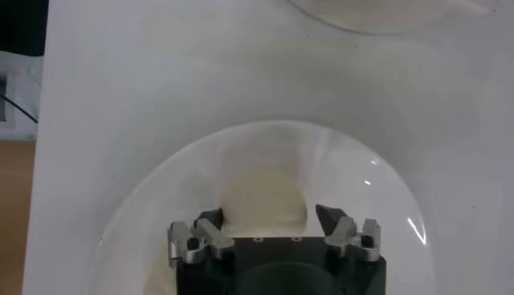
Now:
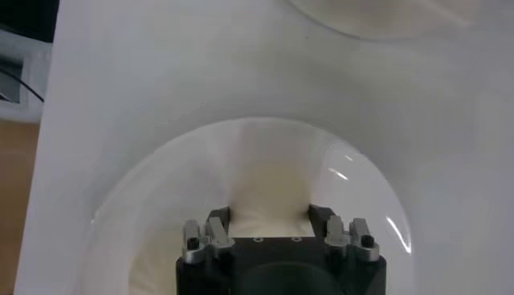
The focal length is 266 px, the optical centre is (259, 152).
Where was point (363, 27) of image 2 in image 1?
[363, 21]
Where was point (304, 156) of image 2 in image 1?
[313, 159]
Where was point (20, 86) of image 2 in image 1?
[5, 103]
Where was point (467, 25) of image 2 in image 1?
[466, 13]
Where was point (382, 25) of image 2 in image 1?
[382, 18]
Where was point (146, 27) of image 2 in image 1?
[138, 34]
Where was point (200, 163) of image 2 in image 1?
[205, 173]
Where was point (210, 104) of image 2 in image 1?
[210, 111]
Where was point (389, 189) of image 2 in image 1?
[402, 186]
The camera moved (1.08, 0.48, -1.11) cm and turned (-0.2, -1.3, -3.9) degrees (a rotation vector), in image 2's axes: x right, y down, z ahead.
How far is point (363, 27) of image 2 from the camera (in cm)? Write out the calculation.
In image 1: (363, 21)
Lens distortion: small
Corrected for the turn = (363, 21) rotated by (0.2, 1.3, 3.9) degrees = (379, 26)
Shift in x = 379 - 363 = 16 px
Pixels from centre = 379 - 259 = 120 px
Depth = (focal length × move right - pixels from centre × move ahead) / shift = (266 × 1.08 - 120 × (-1.11)) / 16 = (287.28 - (-133.2)) / 16 = 420.48 / 16 = 26.3 cm
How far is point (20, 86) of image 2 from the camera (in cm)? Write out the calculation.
In image 1: (5, 103)
Lens distortion: small
Corrected for the turn = (5, 103) rotated by (0.2, 1.3, 3.9) degrees = (20, 86)
Shift in x = 20 - 20 = 0 px, too small to triangulate
Depth ≈ 67.0 cm
